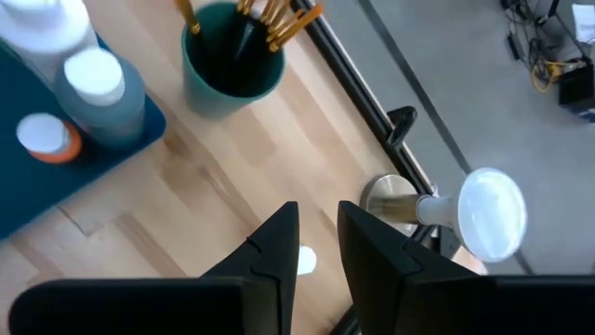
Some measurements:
Q: How far back from the lens is the spot at [534, 182]? (Unit: centimetres) Just the number.
A: 210.7
Q: Find the distance between the spot at [140, 29] and the camera. (Unit: centimetres) Just the number.
A: 33.1
Q: Would you say the spot at [200, 188] sits under 10 centimetres away from the camera?
A: no
Q: So how far is the spot at [466, 50] from the spot at [140, 29]? (Unit: centimetres) Just the number.
A: 214.0
Q: Estimate how far from the lens the spot at [101, 193] is. (Unit: centimetres) Just the number.
A: 29.9
Q: what depth is the spot at [466, 50] at
(Unit: centimetres) Just the number.
A: 194.6
Q: Estimate how far from the lens the spot at [421, 187] is. (Unit: centimetres) Just the number.
A: 46.5
Q: Let me know whether the spot at [244, 33] is farther from the camera than 67 centimetres.
A: no
